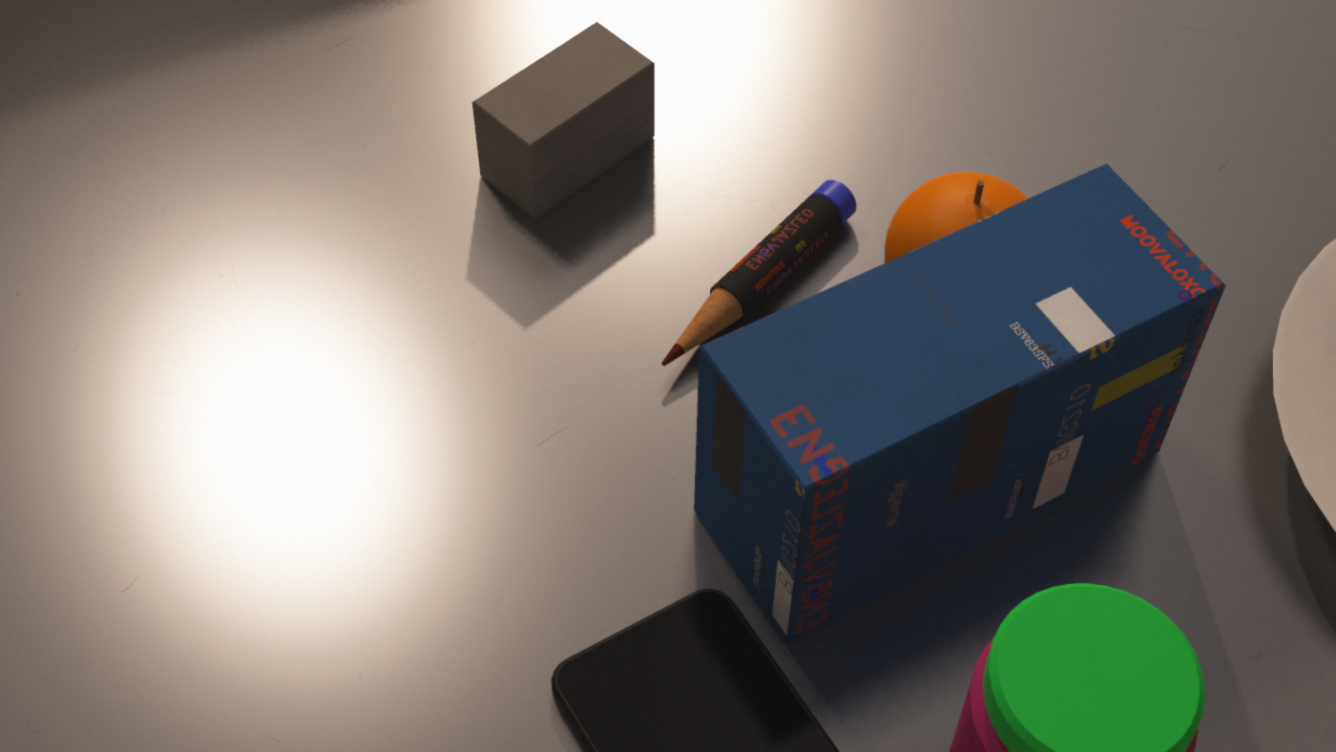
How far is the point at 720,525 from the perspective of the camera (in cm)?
61.0

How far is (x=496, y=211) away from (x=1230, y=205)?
0.29 m

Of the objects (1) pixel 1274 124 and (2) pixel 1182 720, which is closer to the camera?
(2) pixel 1182 720

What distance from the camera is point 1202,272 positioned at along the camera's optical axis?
0.57 meters

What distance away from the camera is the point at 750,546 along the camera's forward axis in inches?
23.24

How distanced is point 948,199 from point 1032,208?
0.202 feet

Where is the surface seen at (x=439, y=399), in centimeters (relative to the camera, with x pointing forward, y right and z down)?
(66.0, -8.4, 0.9)

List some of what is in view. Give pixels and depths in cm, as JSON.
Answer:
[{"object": "box", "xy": [945, 396], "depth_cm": 54.4}]

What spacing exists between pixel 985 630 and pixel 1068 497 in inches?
2.47

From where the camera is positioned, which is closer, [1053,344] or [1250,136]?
[1053,344]

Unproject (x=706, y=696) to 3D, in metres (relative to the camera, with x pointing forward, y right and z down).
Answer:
(0.580, 0.013, 0.104)

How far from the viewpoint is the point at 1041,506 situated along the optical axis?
2.057ft

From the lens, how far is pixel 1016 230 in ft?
1.92

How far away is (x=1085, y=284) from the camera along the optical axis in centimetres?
57.0

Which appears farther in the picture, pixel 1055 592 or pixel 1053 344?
pixel 1053 344

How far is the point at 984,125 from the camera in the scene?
74.6 centimetres

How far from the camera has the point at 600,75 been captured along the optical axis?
702 millimetres

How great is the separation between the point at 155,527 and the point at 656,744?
0.20m
